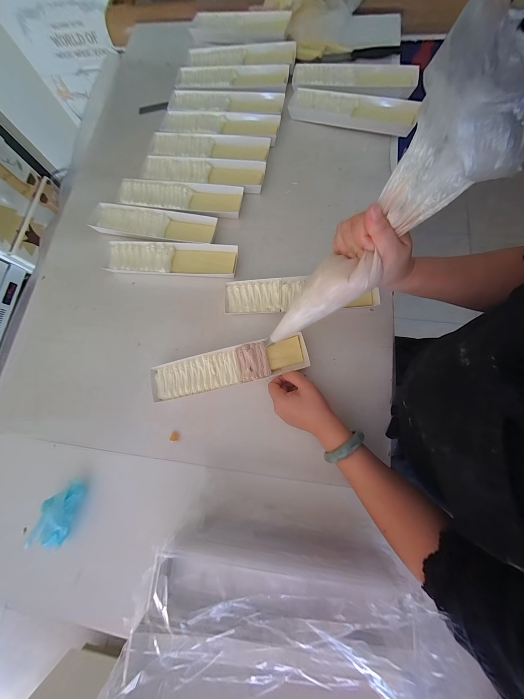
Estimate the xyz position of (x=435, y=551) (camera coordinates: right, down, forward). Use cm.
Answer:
(19.3, 22.5, 25.2)

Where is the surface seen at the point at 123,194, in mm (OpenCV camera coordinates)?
(-332, -372, 545)

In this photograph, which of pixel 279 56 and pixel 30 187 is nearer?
pixel 279 56

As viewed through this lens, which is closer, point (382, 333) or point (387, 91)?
point (382, 333)

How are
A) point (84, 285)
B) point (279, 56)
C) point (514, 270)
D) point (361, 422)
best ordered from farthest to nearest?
point (279, 56) > point (84, 285) > point (361, 422) > point (514, 270)

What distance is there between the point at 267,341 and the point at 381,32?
1.007 meters

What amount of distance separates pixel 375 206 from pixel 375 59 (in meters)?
0.737

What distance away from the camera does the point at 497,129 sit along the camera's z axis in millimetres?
140

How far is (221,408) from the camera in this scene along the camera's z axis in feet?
1.506

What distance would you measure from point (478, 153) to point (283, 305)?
32.0cm

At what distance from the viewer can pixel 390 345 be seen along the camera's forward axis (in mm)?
432

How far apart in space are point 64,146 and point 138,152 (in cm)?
139.3

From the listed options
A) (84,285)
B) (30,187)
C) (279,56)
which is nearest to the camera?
(84,285)

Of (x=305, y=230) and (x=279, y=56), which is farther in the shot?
(x=279, y=56)

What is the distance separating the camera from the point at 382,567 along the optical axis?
0.987 feet

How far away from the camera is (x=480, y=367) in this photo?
0.727 ft

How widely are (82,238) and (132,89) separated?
526mm

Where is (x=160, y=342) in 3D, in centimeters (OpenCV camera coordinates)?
(-21.6, -1.5, 48.2)

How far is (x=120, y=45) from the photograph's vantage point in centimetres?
76.5

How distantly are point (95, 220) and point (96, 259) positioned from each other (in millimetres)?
99

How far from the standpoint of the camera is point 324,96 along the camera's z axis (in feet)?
1.850

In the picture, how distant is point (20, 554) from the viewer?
0.406 meters

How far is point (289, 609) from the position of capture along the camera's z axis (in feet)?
0.810
